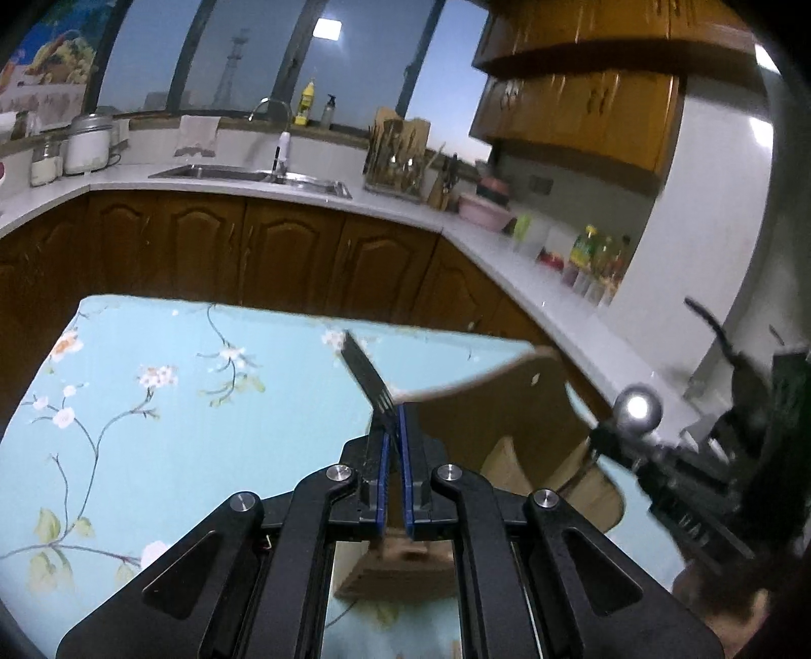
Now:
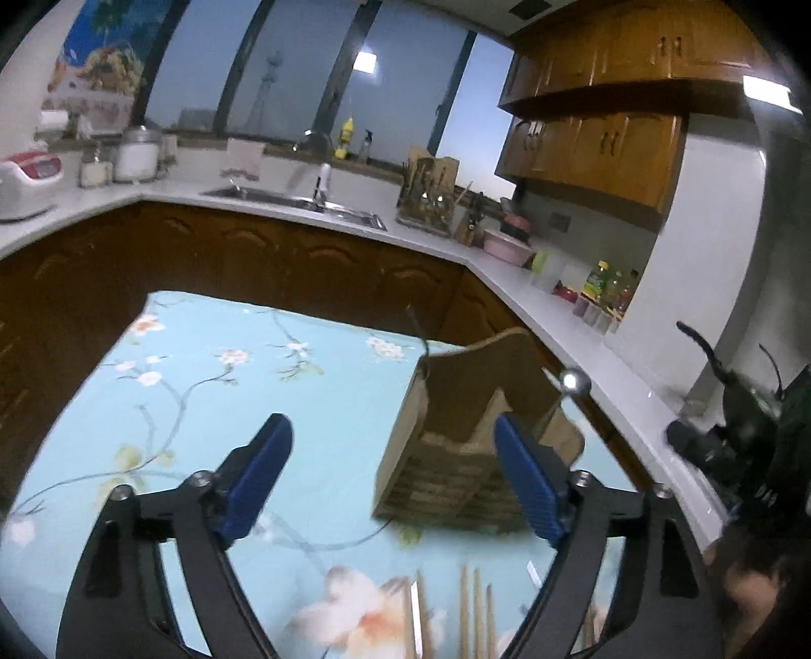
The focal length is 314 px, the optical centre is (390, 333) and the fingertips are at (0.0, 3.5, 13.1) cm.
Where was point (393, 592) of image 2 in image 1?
out of view
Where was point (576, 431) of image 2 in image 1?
[612, 487]
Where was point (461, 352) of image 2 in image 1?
[451, 393]
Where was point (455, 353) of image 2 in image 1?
[443, 394]
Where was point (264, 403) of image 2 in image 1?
[188, 441]
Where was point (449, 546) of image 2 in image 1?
[435, 619]
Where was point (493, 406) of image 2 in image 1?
[496, 464]
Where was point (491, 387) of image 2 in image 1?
[494, 432]
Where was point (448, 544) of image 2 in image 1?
[434, 617]
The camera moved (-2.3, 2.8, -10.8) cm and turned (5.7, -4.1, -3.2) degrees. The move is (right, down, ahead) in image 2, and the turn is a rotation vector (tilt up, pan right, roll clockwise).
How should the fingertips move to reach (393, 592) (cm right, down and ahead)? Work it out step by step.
Match in image 1: out of view, so can't triangulate
Depth by eye ≈ 18.8 cm
Right of the camera ≈ 0.3 cm
Down from the camera ≈ 20.9 cm
From the fingertips = (right, down, depth) - fingertips = (0.3, 20.9, 18.8) - (0.0, 3.5, 13.1) = (0.3, 17.4, 5.7) cm
Between the fingers? no
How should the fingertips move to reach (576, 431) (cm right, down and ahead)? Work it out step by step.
Match in image 1: (612, 487)
Lens distortion: too large to triangulate
Depth by eye ≈ 21.9 cm
Right of the camera ≈ 15.6 cm
Down from the camera ≈ 8.2 cm
From the fingertips = (right, down, depth) - fingertips = (15.6, 8.2, 21.9) - (0.0, 3.5, 13.1) = (15.6, 4.7, 8.8) cm
Between the fingers? no
